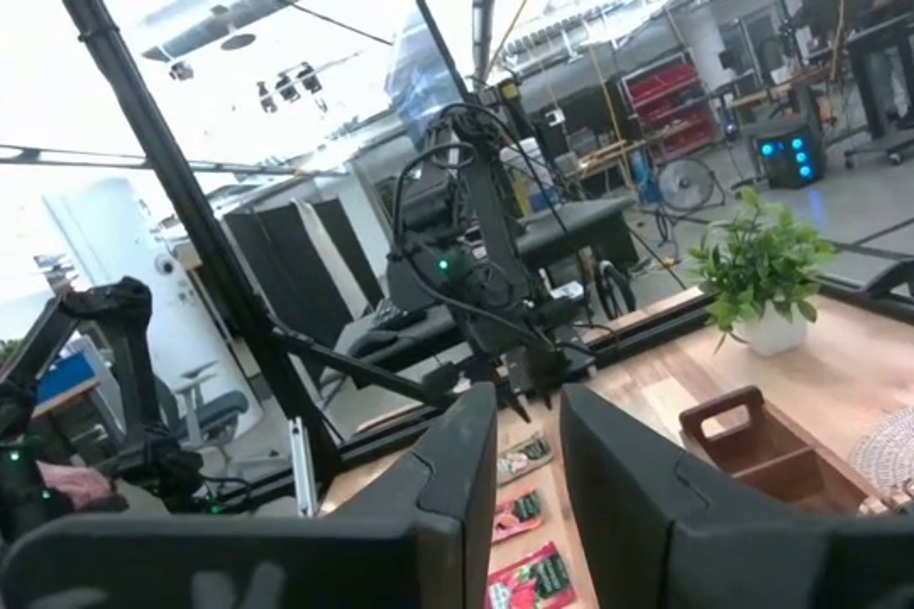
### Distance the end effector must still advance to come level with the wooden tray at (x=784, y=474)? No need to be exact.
0.23 metres.

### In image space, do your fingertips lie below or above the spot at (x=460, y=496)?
Above.

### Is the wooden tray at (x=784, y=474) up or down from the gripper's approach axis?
Down.

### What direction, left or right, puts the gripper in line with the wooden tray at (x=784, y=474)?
Right.

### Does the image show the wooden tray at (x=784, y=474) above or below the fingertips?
Below.

